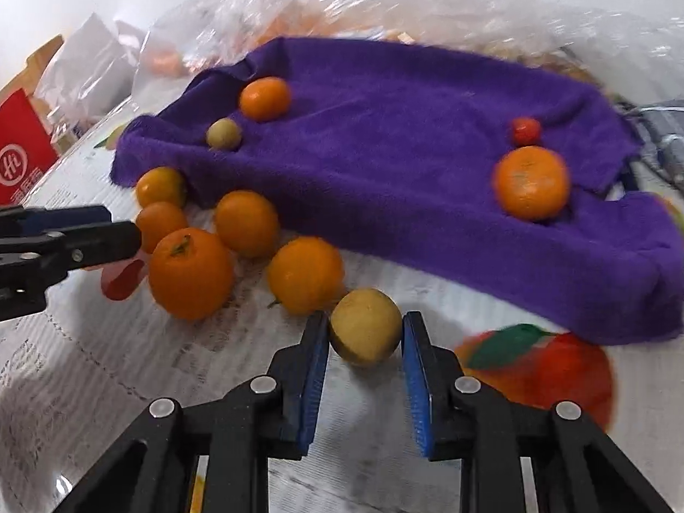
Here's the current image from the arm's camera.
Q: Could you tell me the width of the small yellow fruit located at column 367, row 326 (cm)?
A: Approx. 2.4 centimetres
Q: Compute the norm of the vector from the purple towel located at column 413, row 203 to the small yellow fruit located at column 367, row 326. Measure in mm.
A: Approx. 55 millimetres
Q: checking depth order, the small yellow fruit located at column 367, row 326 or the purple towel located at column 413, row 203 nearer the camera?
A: The small yellow fruit
